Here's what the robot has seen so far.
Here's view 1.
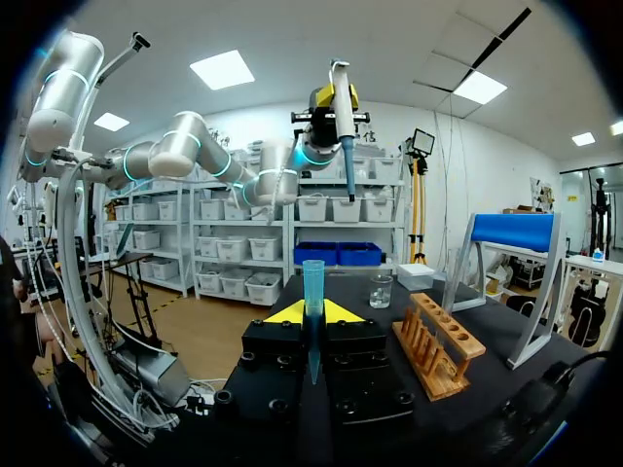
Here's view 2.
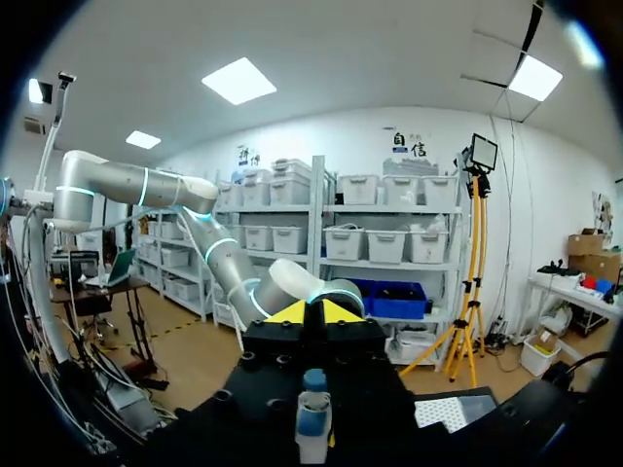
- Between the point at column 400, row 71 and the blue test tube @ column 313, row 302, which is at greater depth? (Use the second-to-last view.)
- The point at column 400, row 71 is farther.
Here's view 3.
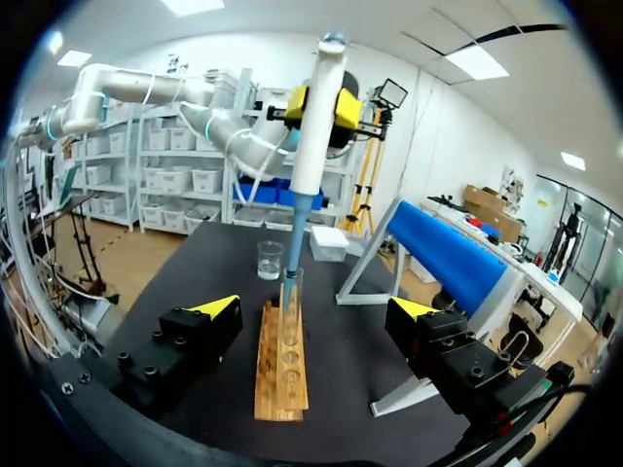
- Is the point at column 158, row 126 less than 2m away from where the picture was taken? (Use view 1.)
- No
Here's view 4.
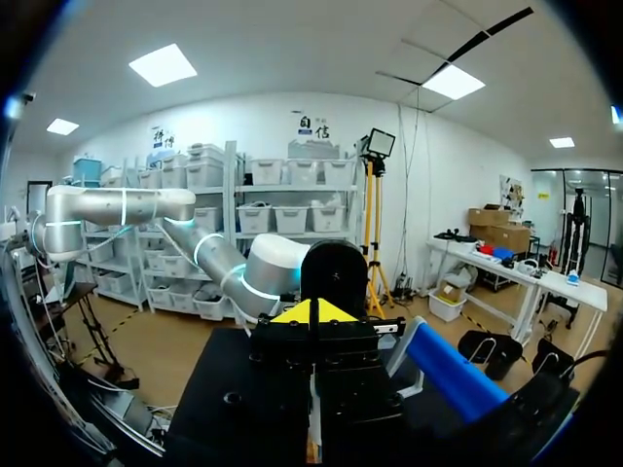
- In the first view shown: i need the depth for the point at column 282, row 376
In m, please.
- Roughly 0.06m from the viewpoint.
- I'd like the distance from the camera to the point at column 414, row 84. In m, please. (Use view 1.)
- It's 1.82m away.
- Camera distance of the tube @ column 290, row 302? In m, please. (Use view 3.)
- It's about 0.22m away.
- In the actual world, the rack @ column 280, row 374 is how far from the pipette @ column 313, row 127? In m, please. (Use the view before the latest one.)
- Approximately 0.26m.
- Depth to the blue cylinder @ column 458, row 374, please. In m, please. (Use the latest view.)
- Approximately 0.18m.
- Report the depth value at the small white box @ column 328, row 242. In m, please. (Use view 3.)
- I'd estimate 0.63m.
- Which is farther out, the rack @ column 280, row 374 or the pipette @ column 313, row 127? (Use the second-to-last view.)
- I'd go with the rack.
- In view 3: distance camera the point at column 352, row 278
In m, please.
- It's about 0.45m away.
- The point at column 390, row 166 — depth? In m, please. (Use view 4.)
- About 2.37m from the camera.
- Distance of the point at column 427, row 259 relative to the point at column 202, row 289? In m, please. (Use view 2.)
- Roughly 2.30m in a straight line.
